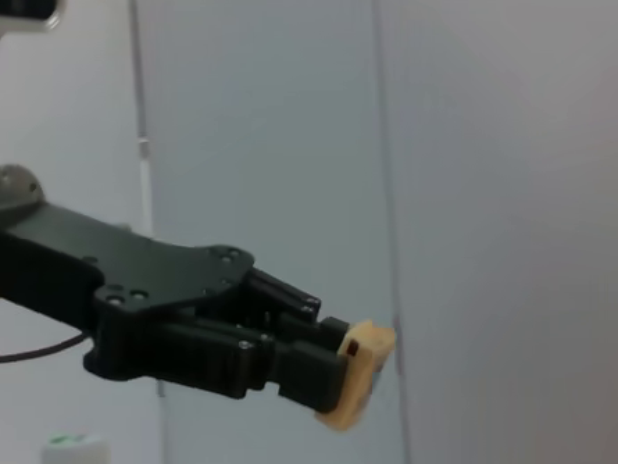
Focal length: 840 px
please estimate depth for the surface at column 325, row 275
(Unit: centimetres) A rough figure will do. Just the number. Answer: 76
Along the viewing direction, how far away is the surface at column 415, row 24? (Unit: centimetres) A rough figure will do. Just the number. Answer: 66
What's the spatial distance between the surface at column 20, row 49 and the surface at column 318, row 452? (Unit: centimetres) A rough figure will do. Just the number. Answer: 54
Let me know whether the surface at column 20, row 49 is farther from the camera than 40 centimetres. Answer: Yes
